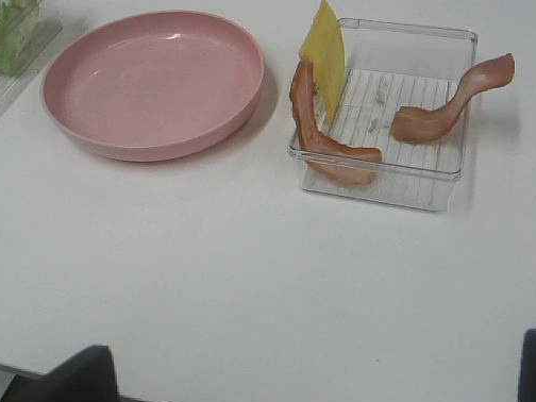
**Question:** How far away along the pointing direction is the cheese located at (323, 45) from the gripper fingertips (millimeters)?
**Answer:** 378mm

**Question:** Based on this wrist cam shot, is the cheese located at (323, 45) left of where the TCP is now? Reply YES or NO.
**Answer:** NO

